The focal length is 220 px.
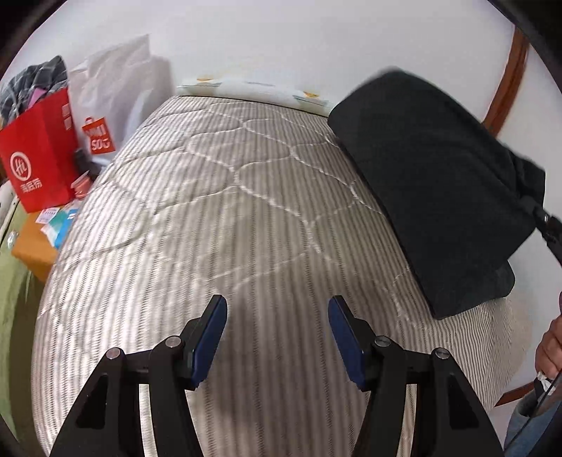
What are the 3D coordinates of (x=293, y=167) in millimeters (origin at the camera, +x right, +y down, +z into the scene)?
(19, -101, 268)

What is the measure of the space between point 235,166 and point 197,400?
236 millimetres

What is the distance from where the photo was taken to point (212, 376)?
0.112 meters

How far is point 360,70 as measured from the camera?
0.374 meters

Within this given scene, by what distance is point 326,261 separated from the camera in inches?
7.45

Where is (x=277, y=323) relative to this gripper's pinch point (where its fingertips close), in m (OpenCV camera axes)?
(-0.001, 0.021, 0.015)

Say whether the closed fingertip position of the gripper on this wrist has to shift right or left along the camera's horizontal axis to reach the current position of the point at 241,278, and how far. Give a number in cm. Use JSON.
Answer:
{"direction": "left", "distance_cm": 2.8}

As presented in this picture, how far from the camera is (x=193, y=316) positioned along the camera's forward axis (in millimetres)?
132

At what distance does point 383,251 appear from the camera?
21.5cm

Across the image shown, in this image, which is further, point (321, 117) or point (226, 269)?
point (321, 117)

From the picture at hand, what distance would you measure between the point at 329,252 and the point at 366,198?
119 mm

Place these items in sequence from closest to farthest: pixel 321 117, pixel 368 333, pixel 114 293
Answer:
pixel 368 333 → pixel 114 293 → pixel 321 117

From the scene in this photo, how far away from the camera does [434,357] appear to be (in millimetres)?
60

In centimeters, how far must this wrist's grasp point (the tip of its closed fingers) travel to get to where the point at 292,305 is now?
3.0

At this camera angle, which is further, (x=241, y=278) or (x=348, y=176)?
(x=348, y=176)

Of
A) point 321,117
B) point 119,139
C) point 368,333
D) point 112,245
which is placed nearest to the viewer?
point 368,333

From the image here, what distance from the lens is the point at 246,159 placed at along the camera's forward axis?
0.839 feet

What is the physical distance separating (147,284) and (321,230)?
16.4cm

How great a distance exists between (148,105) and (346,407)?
0.585 m

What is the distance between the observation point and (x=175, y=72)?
34.4 cm

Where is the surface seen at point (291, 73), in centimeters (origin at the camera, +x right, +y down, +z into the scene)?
(2.8, -40.0, 38.6)

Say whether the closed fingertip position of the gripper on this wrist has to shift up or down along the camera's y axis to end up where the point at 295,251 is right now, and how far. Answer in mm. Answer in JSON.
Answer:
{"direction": "up", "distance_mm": 29}

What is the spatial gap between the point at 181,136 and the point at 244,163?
11.7 cm

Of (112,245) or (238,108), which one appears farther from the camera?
(238,108)

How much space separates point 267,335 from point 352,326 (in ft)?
0.235

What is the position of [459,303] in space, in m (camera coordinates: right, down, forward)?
(0.189, 0.062, 0.161)

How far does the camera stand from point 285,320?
0.487 feet
